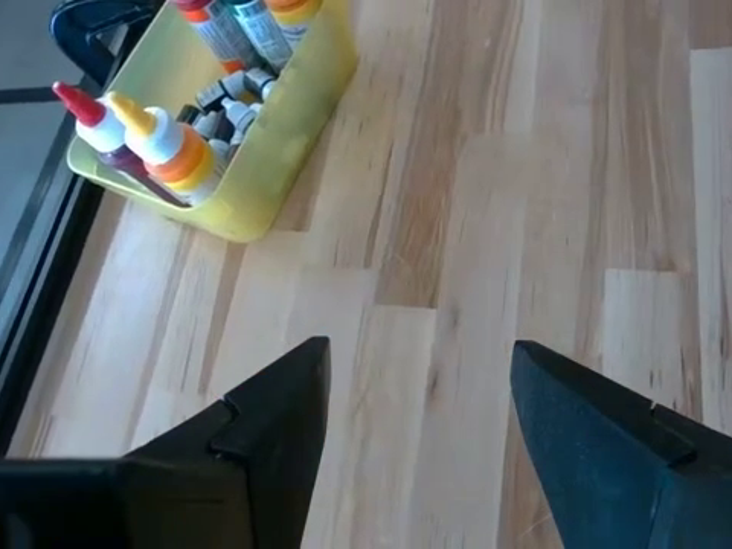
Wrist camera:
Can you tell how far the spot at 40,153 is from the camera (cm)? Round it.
~184 centimeters
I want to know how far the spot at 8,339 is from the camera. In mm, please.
~349 millimeters
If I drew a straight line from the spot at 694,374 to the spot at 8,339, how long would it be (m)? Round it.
~0.42 meters
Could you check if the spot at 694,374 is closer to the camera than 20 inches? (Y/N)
Y
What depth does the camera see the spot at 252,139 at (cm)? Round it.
~29 centimeters
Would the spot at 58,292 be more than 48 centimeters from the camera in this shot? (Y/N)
N
